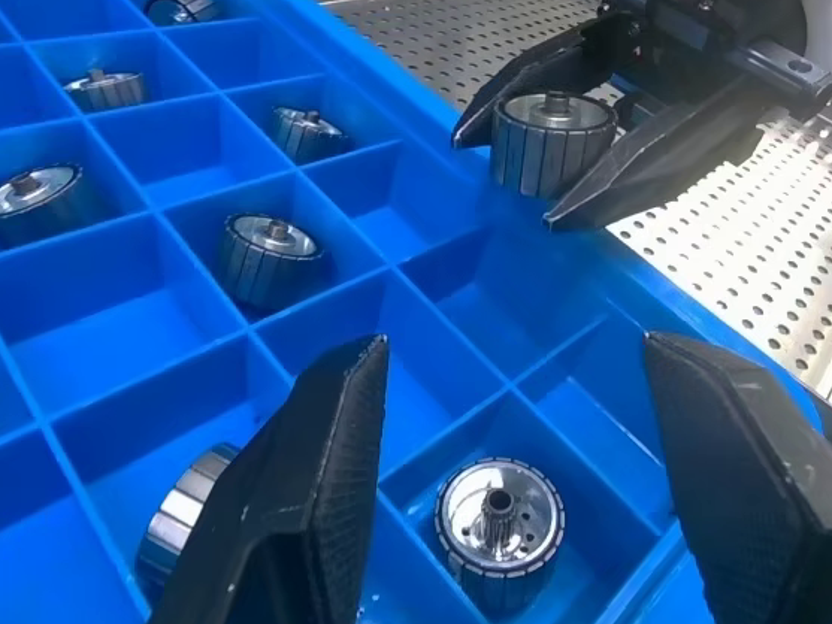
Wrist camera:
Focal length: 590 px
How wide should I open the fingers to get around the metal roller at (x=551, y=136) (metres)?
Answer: 0.037 m
